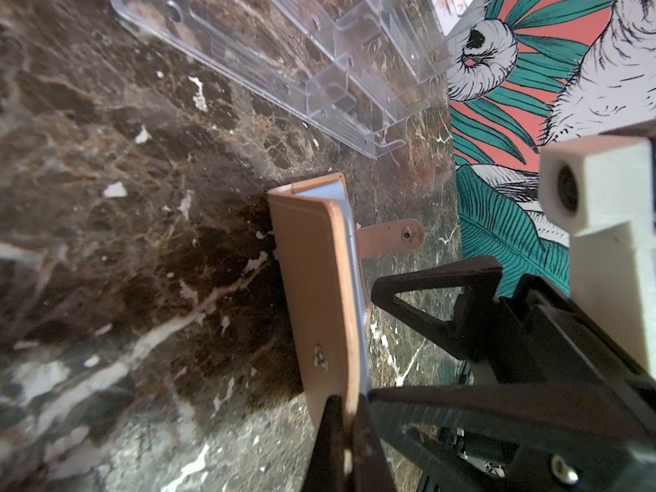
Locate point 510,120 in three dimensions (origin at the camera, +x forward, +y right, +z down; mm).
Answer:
(615, 401, -257)

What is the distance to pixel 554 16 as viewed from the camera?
0.556 meters

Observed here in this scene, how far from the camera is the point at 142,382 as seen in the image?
10.0cm

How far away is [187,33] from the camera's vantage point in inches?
4.72

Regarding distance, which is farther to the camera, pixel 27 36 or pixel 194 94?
pixel 194 94

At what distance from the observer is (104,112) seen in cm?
9.6

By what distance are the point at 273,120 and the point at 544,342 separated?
6.54 inches

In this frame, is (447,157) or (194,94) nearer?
(194,94)

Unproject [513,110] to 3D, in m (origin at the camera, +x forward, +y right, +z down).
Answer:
(0.610, 0.404, -0.275)

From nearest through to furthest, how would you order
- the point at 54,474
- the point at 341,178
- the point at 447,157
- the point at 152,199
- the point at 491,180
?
the point at 54,474 < the point at 152,199 < the point at 341,178 < the point at 447,157 < the point at 491,180

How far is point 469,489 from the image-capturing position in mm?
107

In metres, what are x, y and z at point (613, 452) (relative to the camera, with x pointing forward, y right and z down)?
(0.079, 0.082, 0.055)

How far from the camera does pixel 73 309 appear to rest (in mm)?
87

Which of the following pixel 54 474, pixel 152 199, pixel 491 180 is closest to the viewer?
pixel 54 474

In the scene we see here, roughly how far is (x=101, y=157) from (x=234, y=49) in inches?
3.10

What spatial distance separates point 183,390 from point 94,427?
2.6 centimetres

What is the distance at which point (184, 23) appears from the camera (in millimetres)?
119

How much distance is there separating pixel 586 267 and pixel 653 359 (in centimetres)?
3.8

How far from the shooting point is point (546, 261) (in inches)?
23.79

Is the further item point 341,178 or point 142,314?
point 341,178

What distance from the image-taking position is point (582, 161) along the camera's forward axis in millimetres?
95

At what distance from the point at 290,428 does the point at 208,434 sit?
1.87 inches

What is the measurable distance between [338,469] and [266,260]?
0.096 m
